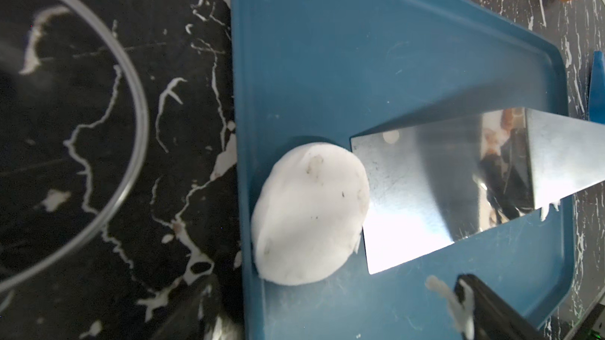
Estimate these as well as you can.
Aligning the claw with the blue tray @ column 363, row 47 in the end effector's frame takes 1 centimetre right and 7 centimetres up.
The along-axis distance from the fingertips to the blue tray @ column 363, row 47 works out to 9 centimetres.
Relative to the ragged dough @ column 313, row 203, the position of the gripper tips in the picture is lower.
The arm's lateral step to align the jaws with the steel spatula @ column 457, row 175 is 8 centimetres right.
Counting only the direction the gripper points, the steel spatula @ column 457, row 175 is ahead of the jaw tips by 8 centimetres.
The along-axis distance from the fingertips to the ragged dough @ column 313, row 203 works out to 3 centimetres.
